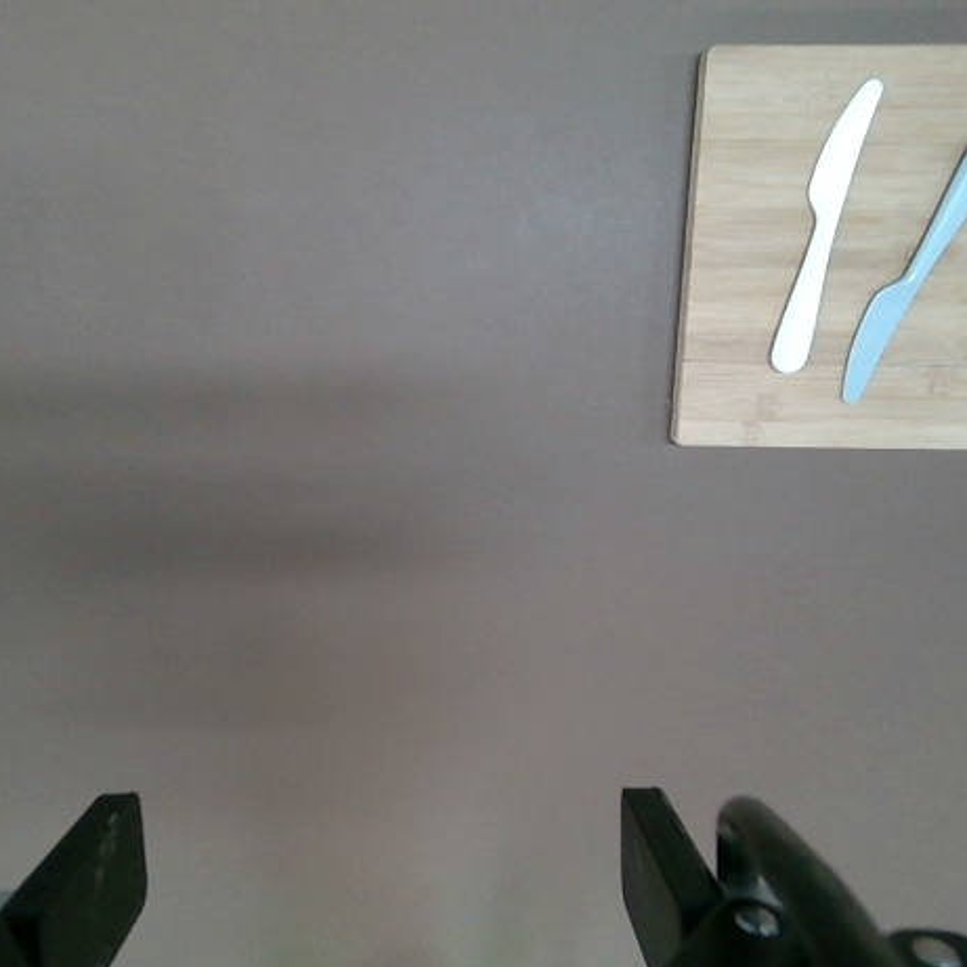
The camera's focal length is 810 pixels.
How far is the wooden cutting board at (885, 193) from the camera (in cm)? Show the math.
Actual size ≈ 24.3 cm
Edge pixels: (885, 47), (885, 447)
Size in pixels = 447 − 47 = 400 px
Depth = focal length × actual size ÷ size in pixels = 810 × 24.3 ÷ 400 = 49.2 cm
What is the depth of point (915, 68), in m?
0.479
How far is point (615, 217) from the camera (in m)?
0.511
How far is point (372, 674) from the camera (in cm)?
59.2
